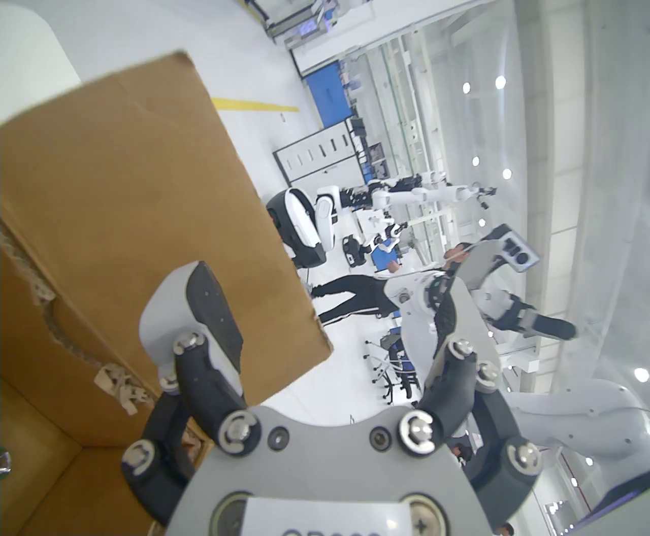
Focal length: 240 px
depth at pixel x=203, y=280 (m) = 0.10
pixel x=208, y=299 depth estimate (m) = 0.10
pixel x=187, y=287 distance from viewpoint (m) = 0.09
